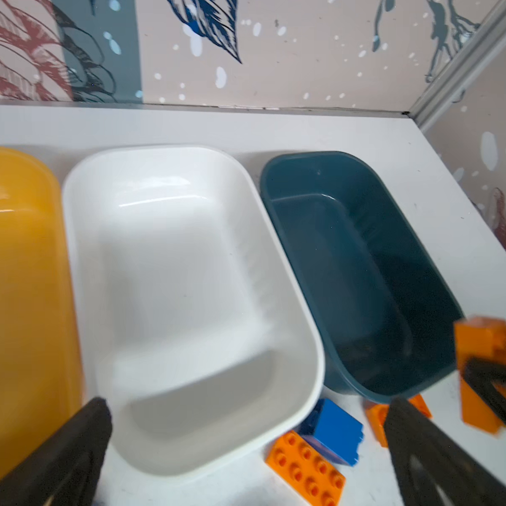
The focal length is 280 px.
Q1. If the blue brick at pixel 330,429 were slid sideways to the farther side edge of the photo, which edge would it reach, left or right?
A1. Left.

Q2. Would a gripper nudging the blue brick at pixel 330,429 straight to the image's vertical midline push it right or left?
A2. Left.

